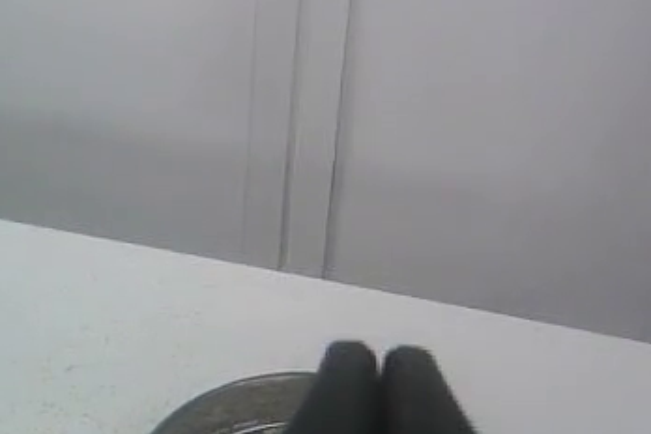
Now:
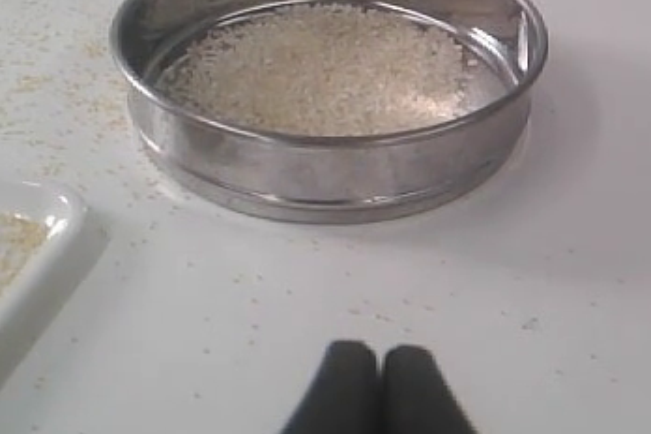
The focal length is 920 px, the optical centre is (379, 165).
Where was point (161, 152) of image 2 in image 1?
out of view
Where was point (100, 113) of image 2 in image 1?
out of view
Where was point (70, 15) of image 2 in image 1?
[83, 423]
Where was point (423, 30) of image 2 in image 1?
out of view
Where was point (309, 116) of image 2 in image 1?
out of view
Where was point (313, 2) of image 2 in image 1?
hidden
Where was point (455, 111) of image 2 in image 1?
out of view
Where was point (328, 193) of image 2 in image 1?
out of view
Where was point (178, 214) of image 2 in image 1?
out of view
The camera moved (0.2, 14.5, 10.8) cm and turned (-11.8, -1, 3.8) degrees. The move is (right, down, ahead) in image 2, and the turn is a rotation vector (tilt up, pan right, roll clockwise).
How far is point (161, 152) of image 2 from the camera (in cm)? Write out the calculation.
Match in image 1: out of view, so can't triangulate
Estimated depth ≈ 41.3 cm
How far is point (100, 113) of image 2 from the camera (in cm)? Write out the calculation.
Match in image 1: out of view, so can't triangulate
Estimated depth ≈ 46.7 cm
